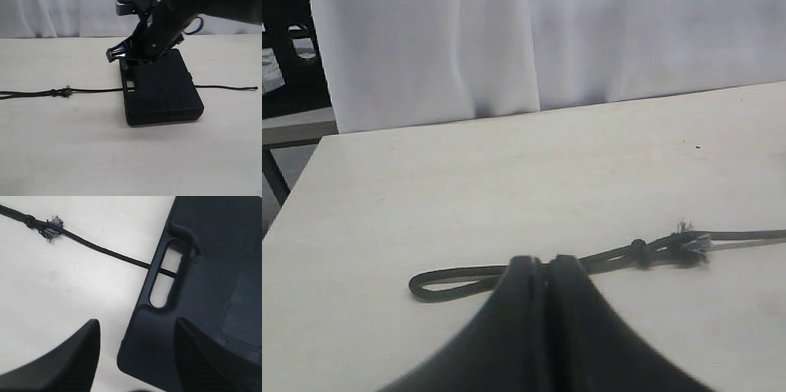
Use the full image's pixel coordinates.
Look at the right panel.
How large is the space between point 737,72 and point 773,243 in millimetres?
352

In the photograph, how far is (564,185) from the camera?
1.728 feet

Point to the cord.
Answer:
[641, 255]

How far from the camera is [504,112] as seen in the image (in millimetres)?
691

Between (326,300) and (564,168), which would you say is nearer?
(326,300)

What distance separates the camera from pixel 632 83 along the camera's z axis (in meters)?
0.683

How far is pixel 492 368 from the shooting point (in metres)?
0.070

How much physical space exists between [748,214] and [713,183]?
5.6 centimetres

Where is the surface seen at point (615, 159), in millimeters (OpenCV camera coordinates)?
(100, -40, 564)

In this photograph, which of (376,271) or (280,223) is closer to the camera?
(376,271)

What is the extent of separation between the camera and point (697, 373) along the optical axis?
32.3cm

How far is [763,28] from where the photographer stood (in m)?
0.655

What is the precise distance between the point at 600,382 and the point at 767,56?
721mm

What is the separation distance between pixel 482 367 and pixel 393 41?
24.12 inches

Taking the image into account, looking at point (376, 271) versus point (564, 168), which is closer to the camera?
point (376, 271)

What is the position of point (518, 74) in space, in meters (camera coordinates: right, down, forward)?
(-0.007, -0.155, 0.655)

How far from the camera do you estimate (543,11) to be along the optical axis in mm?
619

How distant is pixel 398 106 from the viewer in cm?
67.8
